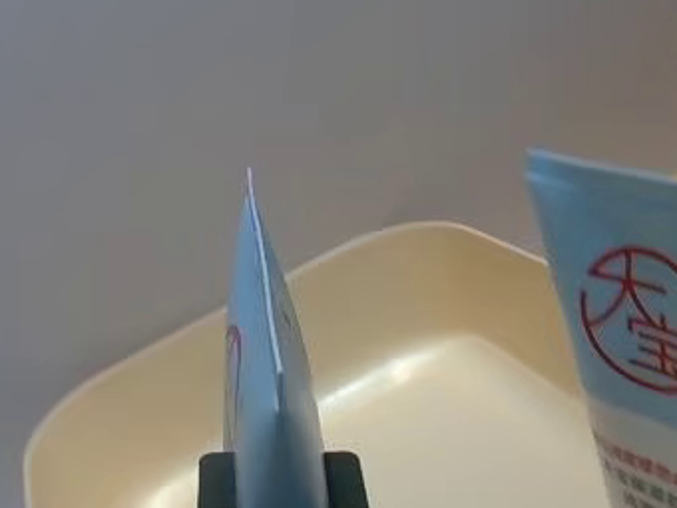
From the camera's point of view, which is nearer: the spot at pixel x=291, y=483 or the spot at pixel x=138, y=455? spot at pixel x=291, y=483
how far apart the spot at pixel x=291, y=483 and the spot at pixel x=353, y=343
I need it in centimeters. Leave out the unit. 29.6
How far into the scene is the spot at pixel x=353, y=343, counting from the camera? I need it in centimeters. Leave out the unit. 44.3
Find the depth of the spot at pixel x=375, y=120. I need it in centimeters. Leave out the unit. 41.8
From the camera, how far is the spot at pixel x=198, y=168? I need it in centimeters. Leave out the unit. 39.2
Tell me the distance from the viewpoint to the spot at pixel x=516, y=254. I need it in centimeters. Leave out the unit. 37.3
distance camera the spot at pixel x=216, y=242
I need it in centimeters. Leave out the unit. 40.7
